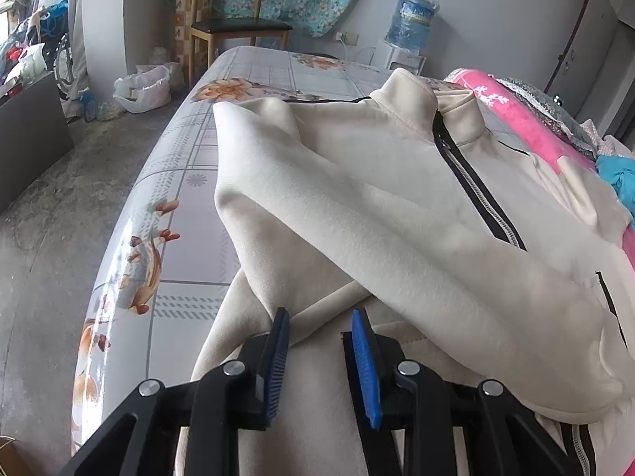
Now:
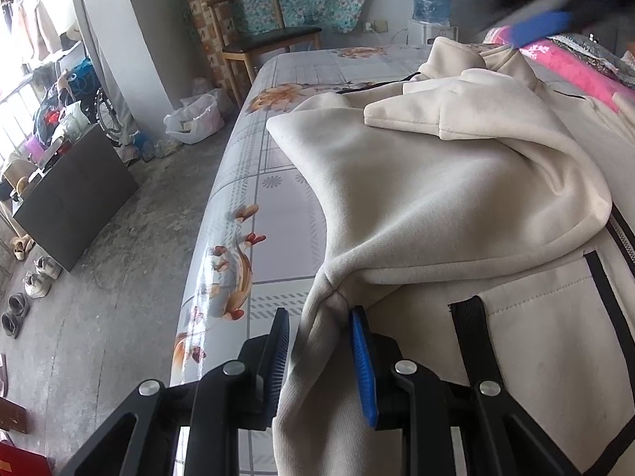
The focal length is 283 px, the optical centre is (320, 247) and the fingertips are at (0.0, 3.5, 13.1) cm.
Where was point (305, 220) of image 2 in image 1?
[219, 226]
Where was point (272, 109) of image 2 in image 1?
[216, 102]
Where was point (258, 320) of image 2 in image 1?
[161, 318]
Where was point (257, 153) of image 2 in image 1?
[190, 147]
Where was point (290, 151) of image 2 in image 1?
[220, 154]
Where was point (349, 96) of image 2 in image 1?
[293, 107]
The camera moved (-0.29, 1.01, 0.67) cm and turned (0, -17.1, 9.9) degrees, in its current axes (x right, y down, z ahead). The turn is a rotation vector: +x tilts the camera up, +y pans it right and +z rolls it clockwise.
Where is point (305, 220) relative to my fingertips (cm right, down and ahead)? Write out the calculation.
In image 1: (219, 226)
Lens distortion: small
With the camera's turn undone = (219, 226) rotated by (0, 17.1, -9.9) degrees = (305, 237)
Parallax in y = 237 - 220 = 17 px
Pixels from centre = 237 - 247 = -10 px
Depth = (focal length * move down - pixels from centre * move ahead) / parallax = (283 * 1.01 - (-10) * 0.67) / 17 = (285.83 - (-6.7)) / 17 = 292.53 / 17 = 17.2 cm
Right of the camera = (x - centre x) * depth / focal length = (305 - 320) * 17.2 / 283 = -0.9 cm
Down from the camera = (y - centre y) * depth / focal length = (220 - 247) * 17.2 / 283 = -1.6 cm
Offset = (right, down, depth) - fingertips = (-0.9, -1.6, 17.2) - (0.0, 3.5, 13.1) = (-0.9, -5.1, 4.1) cm
Between the fingers? no
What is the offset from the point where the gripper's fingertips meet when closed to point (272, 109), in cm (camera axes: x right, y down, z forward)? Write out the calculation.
In image 1: (216, 102)
Lens distortion: too large to triangulate
Depth ~ 29.1 cm
Right of the camera ~ -5.4 cm
Down from the camera ~ -15.8 cm
Offset = (right, down, depth) - fingertips = (-5.4, -15.8, 29.1) - (0.0, 3.5, 13.1) = (-5.4, -19.3, 16.0) cm
Between the fingers? no
